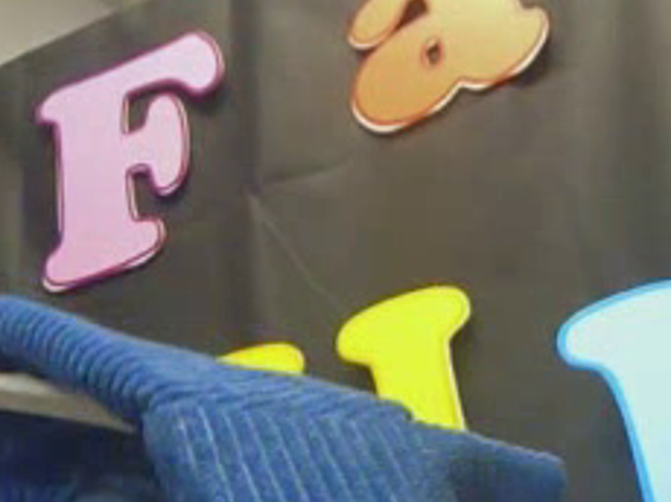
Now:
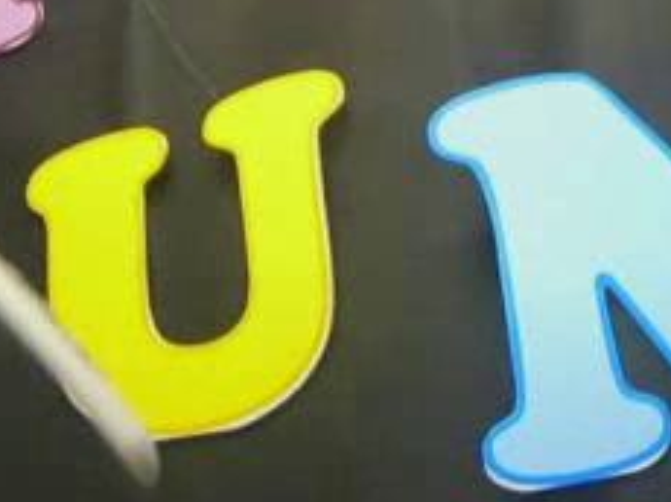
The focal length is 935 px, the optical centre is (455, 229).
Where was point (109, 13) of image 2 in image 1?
[230, 232]
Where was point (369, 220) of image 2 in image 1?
[506, 422]
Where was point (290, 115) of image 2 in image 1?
[420, 329]
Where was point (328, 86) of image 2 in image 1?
[453, 301]
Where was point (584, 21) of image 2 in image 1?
out of view
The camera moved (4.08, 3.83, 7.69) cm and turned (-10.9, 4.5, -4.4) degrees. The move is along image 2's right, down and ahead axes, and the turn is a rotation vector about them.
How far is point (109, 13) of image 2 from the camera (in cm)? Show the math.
Same point in image 1: (230, 232)
Lens distortion: too large to triangulate
Depth by eye: about 85.5 cm
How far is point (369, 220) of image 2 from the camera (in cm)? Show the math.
Same point in image 1: (506, 422)
Lens distortion: too large to triangulate
Depth by eye: about 67.9 cm
